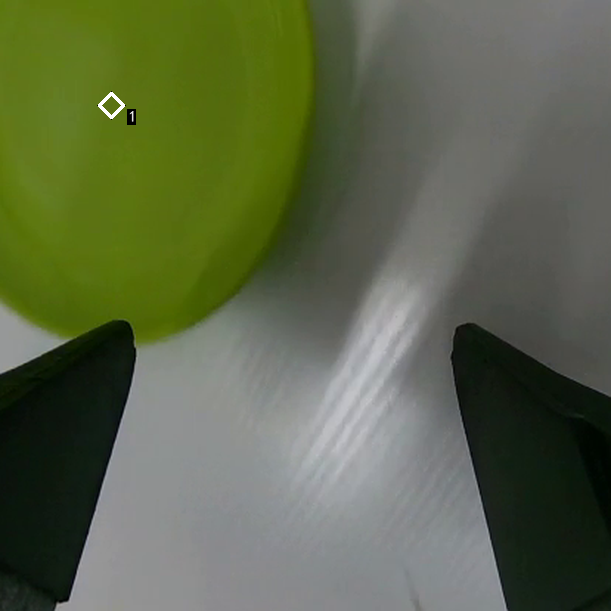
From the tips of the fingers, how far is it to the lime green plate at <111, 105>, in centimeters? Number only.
9.5
